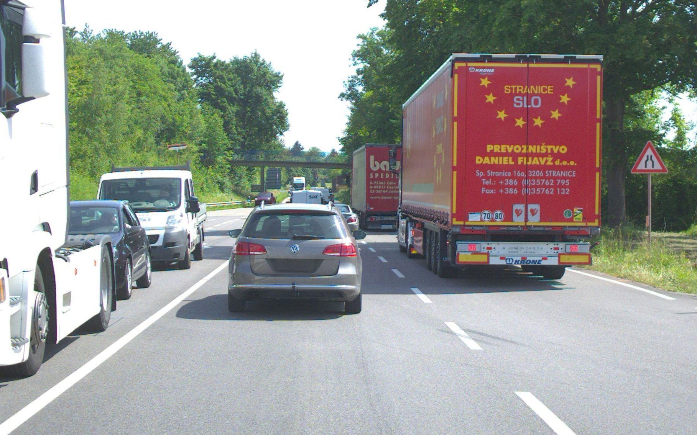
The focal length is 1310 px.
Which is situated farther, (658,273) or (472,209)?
(658,273)

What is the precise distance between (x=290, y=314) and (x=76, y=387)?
22.8 ft

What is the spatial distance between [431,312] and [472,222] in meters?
4.18

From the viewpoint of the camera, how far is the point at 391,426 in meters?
8.90

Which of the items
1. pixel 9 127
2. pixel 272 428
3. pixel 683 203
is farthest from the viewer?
pixel 683 203

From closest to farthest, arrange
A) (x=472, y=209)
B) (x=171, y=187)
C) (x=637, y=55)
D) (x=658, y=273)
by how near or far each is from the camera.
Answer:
1. (x=472, y=209)
2. (x=658, y=273)
3. (x=171, y=187)
4. (x=637, y=55)

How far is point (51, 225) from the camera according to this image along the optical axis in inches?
434

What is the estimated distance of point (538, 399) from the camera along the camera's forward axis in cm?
1020

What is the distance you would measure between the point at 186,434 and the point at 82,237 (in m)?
6.48

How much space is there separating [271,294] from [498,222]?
22.9 ft

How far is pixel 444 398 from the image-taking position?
1027 centimetres

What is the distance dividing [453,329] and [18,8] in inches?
289

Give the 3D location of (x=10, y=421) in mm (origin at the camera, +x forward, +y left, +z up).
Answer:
(8969, 2308, -1387)

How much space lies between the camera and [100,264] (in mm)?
13339

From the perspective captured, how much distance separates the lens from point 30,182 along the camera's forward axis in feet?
34.0

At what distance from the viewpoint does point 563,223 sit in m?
21.9

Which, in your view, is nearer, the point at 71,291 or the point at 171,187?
the point at 71,291

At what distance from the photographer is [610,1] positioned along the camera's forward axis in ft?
134

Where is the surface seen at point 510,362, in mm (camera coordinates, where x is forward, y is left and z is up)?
(12728, -1566, -1391)

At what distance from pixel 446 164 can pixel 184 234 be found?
5751mm

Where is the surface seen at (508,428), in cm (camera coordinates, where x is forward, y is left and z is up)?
(886, -108, -141)

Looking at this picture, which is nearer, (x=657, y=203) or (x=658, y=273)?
(x=658, y=273)

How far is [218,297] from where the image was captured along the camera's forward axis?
20.1 meters
